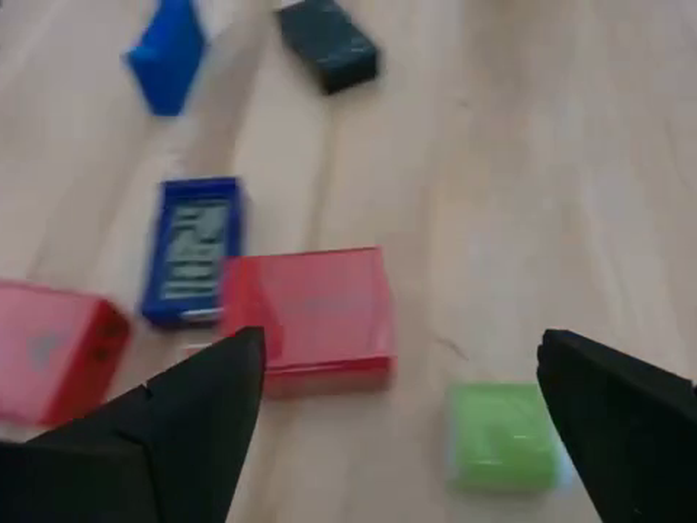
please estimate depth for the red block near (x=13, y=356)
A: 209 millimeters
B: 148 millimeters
B
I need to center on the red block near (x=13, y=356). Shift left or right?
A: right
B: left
B
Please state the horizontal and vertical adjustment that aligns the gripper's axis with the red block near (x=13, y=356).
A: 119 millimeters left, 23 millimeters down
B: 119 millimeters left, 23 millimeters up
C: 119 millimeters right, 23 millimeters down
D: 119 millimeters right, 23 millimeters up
A
